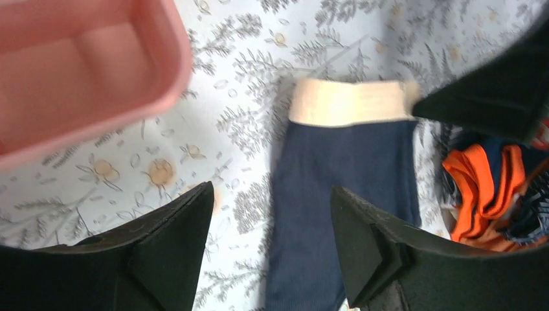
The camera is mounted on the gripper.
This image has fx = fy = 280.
Prompt: left shift needed to align gripper with the navy cloth @ x=357, y=158?
A) Yes B) No
Response: B

Prompt: What is the forward (approach-axis) distance from the jaw tips to the tan waistband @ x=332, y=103?
A) 2.4 cm B) 9.8 cm C) 4.9 cm
Response: B

Prompt: how much do we shift the wrist sideways to center the fingers on the tan waistband
A) 4.8 cm left B) 4.8 cm right
Response: B

Prompt: The navy cloth @ x=357, y=158 — how far ahead of the fingertips along the approach axis?
A) 9.0 cm B) 19.1 cm
Response: A

